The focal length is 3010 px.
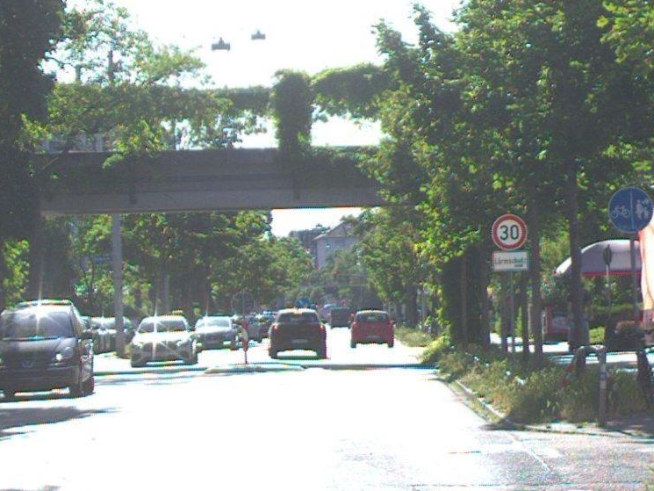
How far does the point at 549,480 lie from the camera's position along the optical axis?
25.1 metres

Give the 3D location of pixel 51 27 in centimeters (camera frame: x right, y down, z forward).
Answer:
(-508, -399, 5579)

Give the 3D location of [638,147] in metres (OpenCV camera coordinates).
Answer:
(4.84, -1.52, 46.72)

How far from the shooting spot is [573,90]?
4109 centimetres

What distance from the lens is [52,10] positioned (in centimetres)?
5613

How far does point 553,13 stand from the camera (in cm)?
4154

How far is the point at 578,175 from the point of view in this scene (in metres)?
45.8

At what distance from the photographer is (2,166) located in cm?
7087

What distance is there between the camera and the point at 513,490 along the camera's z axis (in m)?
24.0

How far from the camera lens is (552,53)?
4437cm

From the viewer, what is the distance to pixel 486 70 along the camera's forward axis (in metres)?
47.4
